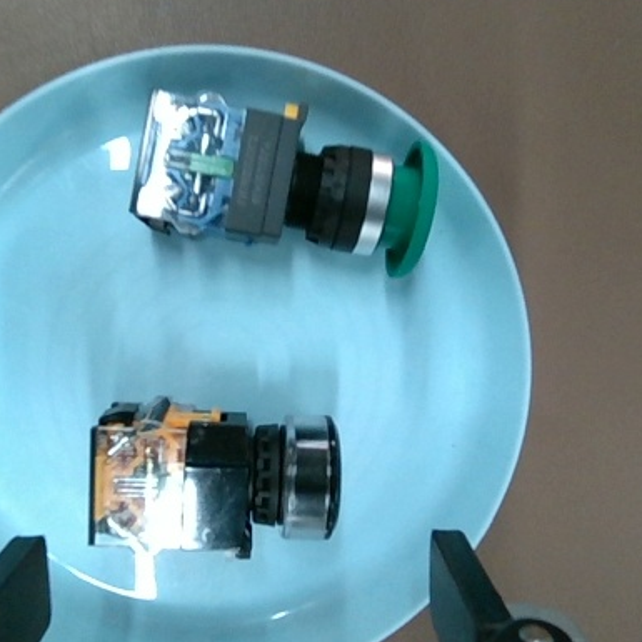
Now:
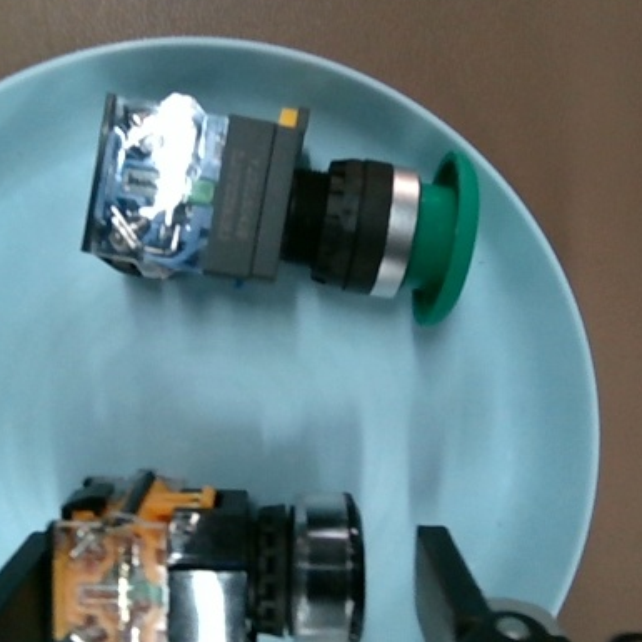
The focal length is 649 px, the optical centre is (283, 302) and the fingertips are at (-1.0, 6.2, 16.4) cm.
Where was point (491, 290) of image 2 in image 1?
[448, 255]
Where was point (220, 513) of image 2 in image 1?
[226, 424]
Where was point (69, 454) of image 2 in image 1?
[102, 381]
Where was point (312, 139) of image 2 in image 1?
[307, 128]
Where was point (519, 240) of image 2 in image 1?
[471, 215]
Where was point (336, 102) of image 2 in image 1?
[327, 100]
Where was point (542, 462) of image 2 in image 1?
[486, 396]
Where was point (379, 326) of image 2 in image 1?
[358, 281]
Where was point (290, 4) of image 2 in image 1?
[290, 18]
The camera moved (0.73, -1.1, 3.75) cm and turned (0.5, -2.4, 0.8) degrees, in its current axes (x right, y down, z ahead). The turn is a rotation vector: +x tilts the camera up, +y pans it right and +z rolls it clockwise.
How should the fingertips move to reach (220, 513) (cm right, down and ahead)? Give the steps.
Match in image 1: (226, 424)
Lens distortion: small
Without the rotation = (226, 424) rotated by (-0.5, 2.4, -0.8) degrees = (255, 430)
Parallax in y = 430 − 513 = -83 px
Pixels from centre = 430 − 302 = 128 px
Depth = (focal length × move down − pixels from centre × move ahead) / parallax = (649 × (-1.1) − 128 × 3.75) / (-83) = (-713.9 − 480) / (-83) = -1193.9 / (-83) = 14.4 cm
Right of the camera = (x − centre x) × depth / focal length = (220 − 283) × 14.4 / 649 = -1.4 cm
Down from the camera = (y − centre y) × depth / focal length = (513 − 302) × 14.4 / 649 = 4.7 cm
Offset = (right, down, depth) − fingertips = (-1.4, 4.7, 14.4) − (-1.0, 6.2, 16.4) = (-0.4, -1.5, -2.0) cm
Would closing now pinch that exact spot? maybe
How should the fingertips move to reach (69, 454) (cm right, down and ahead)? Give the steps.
Match in image 1: (102, 381)
Lens distortion: small
Without the rotation = (102, 381) rotated by (-0.5, 2.4, -0.8) degrees = (132, 388)
Parallax in y = 388 − 454 = -66 px
Pixels from centre = 388 − 302 = 86 px
Depth = (focal length × move down − pixels from centre × move ahead) / parallax = (649 × (-1.1) − 86 × 3.75) / (-66) = (-713.9 − 322.5) / (-66) = -1036.4 / (-66) = 15.7 cm
Right of the camera = (x − centre x) × depth / focal length = (69 − 283) × 15.7 / 649 = -5.2 cm
Down from the camera = (y − centre y) × depth / focal length = (454 − 302) × 15.7 / 649 = 3.7 cm
Offset = (right, down, depth) − fingertips = (-5.2, 3.7, 15.7) − (-1.0, 6.2, 16.4) = (-4.2, -2.5, -0.7) cm
Would closing now pinch that exact spot? no
